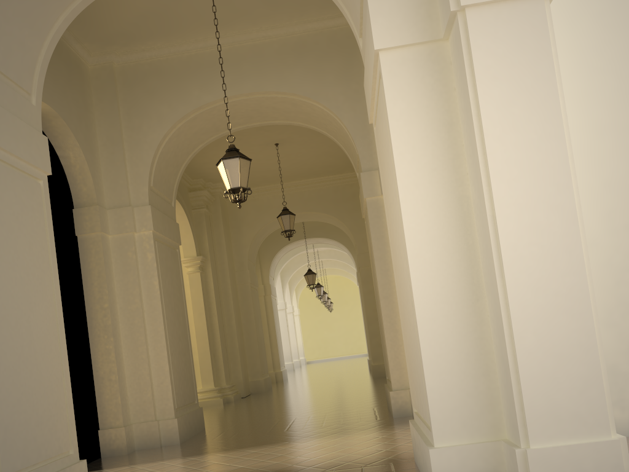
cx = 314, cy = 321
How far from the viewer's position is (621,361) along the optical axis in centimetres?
542

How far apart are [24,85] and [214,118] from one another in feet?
14.2

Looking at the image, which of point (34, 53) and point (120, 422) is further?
point (120, 422)

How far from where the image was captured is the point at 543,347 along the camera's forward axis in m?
3.73

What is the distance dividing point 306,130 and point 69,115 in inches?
255

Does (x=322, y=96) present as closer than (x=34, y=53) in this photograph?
No

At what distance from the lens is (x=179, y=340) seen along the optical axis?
380 inches

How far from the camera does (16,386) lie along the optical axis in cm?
491

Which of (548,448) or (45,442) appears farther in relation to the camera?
(45,442)

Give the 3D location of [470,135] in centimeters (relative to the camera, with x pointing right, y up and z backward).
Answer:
(115, 137, -397)

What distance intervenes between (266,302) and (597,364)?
61.4ft

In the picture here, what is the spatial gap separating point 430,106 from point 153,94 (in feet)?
21.1

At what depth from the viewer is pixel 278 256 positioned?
74.2 feet

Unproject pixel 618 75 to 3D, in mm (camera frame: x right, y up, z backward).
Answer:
(3111, 2518, -5509)

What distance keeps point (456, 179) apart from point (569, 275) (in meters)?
1.13

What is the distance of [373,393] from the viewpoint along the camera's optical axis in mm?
12618

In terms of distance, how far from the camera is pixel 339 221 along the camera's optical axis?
17523 millimetres

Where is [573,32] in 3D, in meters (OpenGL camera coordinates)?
(2.67, 2.98, -5.55)

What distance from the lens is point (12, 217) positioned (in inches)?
204

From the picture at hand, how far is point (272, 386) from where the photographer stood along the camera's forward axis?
1983 cm

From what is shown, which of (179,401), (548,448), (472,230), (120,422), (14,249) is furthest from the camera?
(179,401)

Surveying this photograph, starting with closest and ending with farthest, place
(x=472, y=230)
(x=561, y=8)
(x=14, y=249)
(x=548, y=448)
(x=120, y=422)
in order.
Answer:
(x=548, y=448)
(x=472, y=230)
(x=14, y=249)
(x=561, y=8)
(x=120, y=422)

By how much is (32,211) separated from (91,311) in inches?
130
